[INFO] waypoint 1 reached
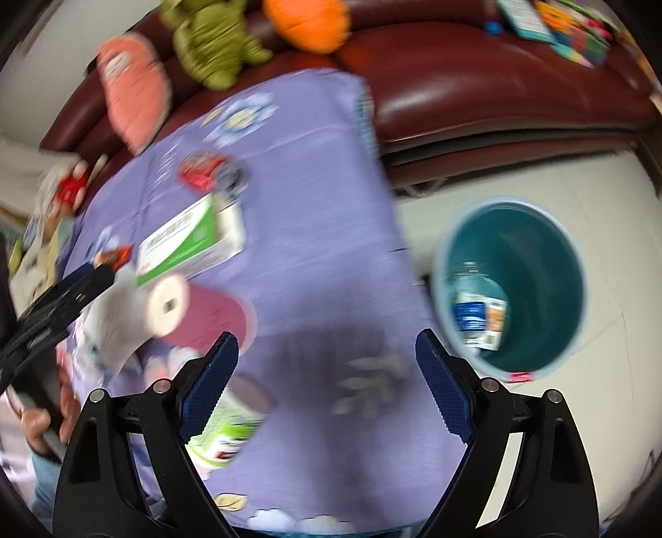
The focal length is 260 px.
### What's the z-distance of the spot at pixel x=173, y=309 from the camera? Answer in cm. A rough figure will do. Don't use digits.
Sixteen centimetres.

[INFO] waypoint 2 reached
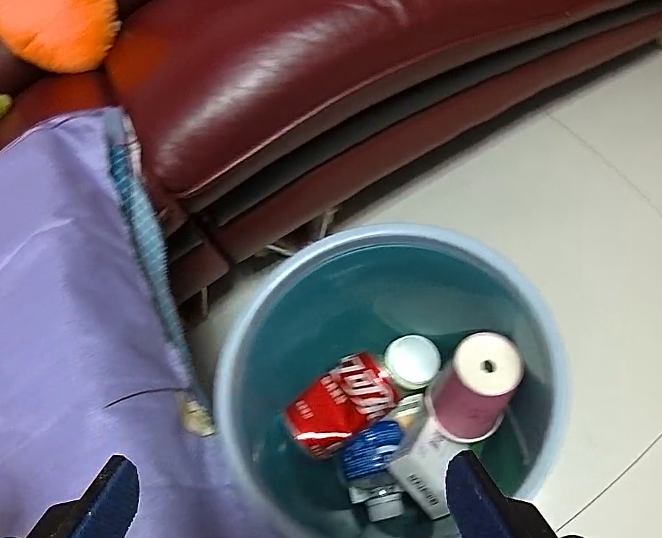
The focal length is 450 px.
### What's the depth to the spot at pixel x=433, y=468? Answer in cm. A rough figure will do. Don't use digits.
Thirty-three centimetres.

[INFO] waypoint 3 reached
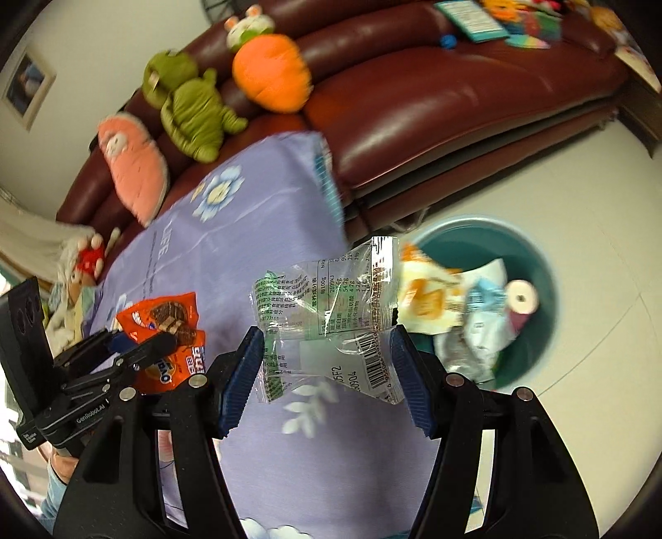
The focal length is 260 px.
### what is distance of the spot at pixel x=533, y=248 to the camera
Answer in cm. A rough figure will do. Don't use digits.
Twenty-four centimetres.

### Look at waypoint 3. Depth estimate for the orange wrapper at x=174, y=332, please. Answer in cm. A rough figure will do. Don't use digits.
Seventeen centimetres.

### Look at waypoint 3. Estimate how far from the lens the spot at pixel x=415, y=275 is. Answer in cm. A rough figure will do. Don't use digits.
Twenty-eight centimetres.

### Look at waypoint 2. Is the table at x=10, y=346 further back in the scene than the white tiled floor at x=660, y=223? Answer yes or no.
No.

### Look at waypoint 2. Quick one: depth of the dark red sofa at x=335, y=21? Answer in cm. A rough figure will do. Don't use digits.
Fifty-two centimetres.

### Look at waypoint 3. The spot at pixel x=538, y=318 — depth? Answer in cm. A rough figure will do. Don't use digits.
Twenty-four centimetres.

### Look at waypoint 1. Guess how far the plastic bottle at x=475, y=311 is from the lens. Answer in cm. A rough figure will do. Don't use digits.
Thirty-five centimetres.

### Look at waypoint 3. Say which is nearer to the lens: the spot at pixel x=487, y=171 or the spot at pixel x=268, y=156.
The spot at pixel x=268, y=156.

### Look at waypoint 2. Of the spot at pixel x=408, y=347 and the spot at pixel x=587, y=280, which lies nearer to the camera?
The spot at pixel x=408, y=347.

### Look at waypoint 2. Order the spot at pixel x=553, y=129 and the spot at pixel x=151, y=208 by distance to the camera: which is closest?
The spot at pixel x=151, y=208.

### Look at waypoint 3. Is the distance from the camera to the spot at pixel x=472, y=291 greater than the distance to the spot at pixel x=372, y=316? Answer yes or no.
Yes.

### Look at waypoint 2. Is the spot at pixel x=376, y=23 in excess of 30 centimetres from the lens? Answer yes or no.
Yes.

